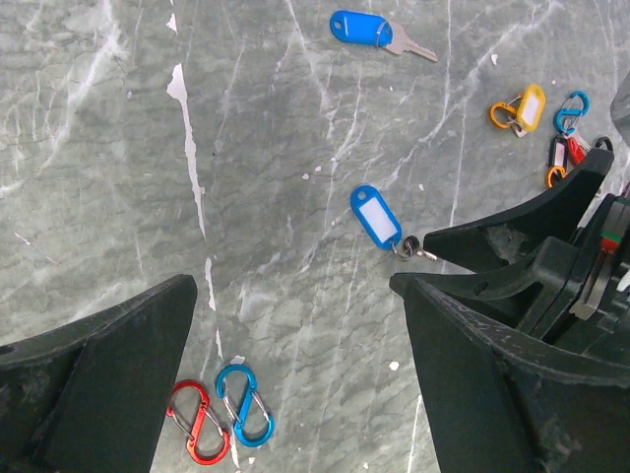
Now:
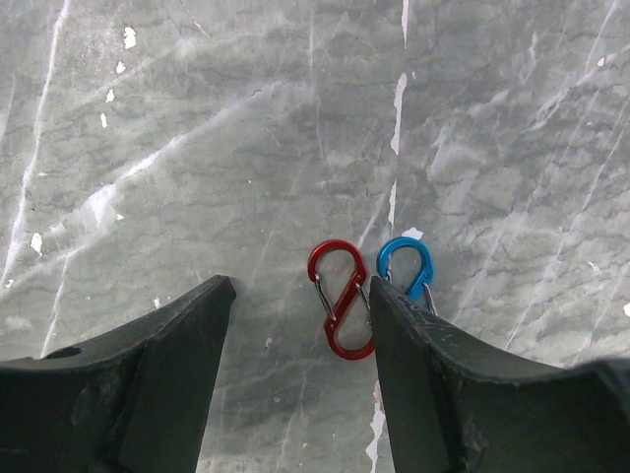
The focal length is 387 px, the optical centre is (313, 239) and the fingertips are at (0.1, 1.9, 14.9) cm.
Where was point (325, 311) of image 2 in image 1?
[184, 434]
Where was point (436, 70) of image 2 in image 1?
[229, 250]
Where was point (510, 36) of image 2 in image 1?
[273, 220]
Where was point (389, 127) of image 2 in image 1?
[205, 294]
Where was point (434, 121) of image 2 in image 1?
[236, 283]
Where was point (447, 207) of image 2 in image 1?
[257, 335]
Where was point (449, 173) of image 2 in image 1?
[253, 313]
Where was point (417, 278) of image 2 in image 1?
[247, 390]
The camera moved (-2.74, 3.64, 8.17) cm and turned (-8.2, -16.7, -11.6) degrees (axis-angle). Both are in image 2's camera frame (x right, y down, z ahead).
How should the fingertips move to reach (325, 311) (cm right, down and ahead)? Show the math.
Same point in image 1: (184, 434)
Lens distortion: small
Without the rotation = (184, 434) rotated by (8.2, 16.7, 11.6) degrees = (277, 344)
Parallax in x = 277 − 325 = -48 px
Pixels from centre = 277 − 313 = -36 px
Depth = (focal length × move right − pixels from centre × move ahead) / parallax = (387 × (-2.74) − (-36) × 8.17) / (-48) = (-1060.38 − (-294.12)) / (-48) = -766.26 / (-48) = 16.0 cm
Right of the camera = (x − centre x) × depth / focal length = (325 − 313) × 16.0 / 387 = 0.5 cm
Down from the camera = (y − centre y) × depth / focal length = (311 − 239) × 16.0 / 387 = 3.0 cm
Offset = (right, down, depth) − fingertips = (0.5, 3.0, 16.0) − (0.1, 1.9, 14.9) = (0.4, 1.1, 1.1) cm
Between the fingers? maybe
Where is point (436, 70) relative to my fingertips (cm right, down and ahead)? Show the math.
Same point in image 1: (229, 250)
Lens distortion: small
Without the rotation = (229, 250) rotated by (8.2, 16.7, 11.6) degrees = (347, 189)
Parallax in y = 189 − 70 = 119 px
Pixels from centre = 189 − 239 = -50 px
Depth = (focal length × move down − pixels from centre × move ahead) / parallax = (387 × 3.64 − (-50) × 8.17) / 119 = (1408.68 − (-408.5)) / 119 = 1817.18 / 119 = 15.3 cm
Right of the camera = (x − centre x) × depth / focal length = (436 − 313) × 15.3 / 387 = 4.9 cm
Down from the camera = (y − centre y) × depth / focal length = (70 − 239) × 15.3 / 387 = -6.7 cm
Offset = (right, down, depth) − fingertips = (4.9, -6.7, 15.3) − (0.1, 1.9, 14.9) = (4.8, -8.6, 0.4) cm
Between the fingers? no
